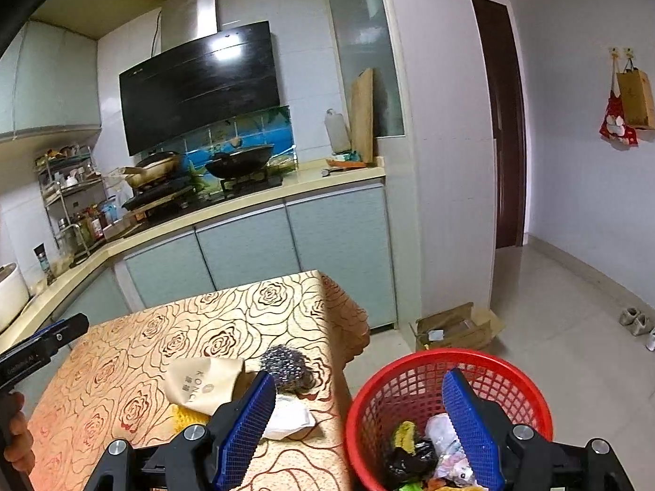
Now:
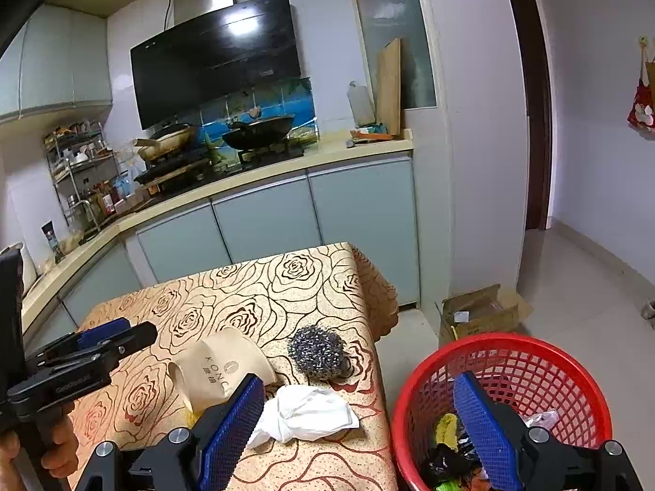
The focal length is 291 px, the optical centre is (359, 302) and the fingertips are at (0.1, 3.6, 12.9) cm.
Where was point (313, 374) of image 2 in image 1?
[280, 385]
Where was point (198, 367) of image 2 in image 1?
[185, 382]
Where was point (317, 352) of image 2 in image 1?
[282, 367]
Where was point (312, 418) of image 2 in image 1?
[277, 420]
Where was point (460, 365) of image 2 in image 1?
[410, 377]
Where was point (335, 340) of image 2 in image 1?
[297, 357]
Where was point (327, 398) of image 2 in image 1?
[290, 404]
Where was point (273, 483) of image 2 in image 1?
[247, 475]
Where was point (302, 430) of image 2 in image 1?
[269, 429]
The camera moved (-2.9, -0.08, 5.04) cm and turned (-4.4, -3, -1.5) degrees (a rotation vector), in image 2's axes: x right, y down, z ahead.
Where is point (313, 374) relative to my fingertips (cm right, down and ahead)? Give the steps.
Match in image 1: (280, 385)
Lens distortion: too large to triangulate
Depth by eye ~ 25.3 cm
Right of the camera ~ -4.1 cm
Down from the camera ~ 6.4 cm
Offset = (right, down, depth) - fingertips = (-4.1, 6.4, 25.3) - (0.1, 3.6, 12.9) = (-4.2, 2.8, 12.4) cm
Is that point where the fingertips would close? no
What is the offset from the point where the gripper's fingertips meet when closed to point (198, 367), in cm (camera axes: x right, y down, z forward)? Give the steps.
Match in image 1: (185, 382)
Lens distortion: too large to triangulate
Depth by eye ~ 22.6 cm
Right of the camera ~ -14.3 cm
Down from the camera ~ 5.8 cm
Offset = (right, down, depth) - fingertips = (-14.3, 5.8, 22.6) - (0.1, 3.6, 12.9) = (-14.4, 2.2, 9.7) cm
Is that point where the fingertips would close? no
